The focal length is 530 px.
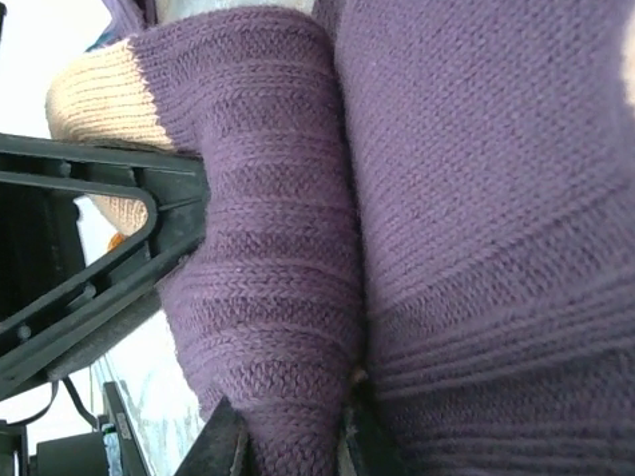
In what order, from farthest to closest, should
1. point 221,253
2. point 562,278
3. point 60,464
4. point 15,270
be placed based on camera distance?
point 60,464 → point 15,270 → point 221,253 → point 562,278

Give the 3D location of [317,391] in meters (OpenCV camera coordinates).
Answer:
(0.000, 0.023, 0.080)

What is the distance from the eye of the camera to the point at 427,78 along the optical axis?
0.074 meters

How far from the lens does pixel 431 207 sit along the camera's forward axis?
7.6cm

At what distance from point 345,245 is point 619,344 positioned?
4.2 centimetres

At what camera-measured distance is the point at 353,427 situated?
0.082 metres

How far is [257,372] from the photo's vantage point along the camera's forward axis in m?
0.079

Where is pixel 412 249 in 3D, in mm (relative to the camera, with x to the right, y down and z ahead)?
(14, 2, 80)

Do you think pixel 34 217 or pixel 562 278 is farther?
pixel 34 217

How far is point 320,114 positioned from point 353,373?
4.5 centimetres

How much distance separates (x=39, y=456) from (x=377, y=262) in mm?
396

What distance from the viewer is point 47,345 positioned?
3.91 inches

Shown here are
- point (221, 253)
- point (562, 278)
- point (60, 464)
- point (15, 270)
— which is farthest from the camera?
point (60, 464)

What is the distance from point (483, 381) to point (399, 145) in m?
0.036

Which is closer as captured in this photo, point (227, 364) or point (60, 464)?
point (227, 364)

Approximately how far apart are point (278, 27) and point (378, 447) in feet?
0.230

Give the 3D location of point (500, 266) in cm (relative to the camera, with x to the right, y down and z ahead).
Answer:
(2.3, 0.4, 6.8)

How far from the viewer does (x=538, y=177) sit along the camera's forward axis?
63 millimetres

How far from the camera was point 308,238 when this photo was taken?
0.084 m

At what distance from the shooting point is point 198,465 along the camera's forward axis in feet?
0.219

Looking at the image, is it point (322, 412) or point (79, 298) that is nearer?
point (322, 412)

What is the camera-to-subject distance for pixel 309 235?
8.4 cm
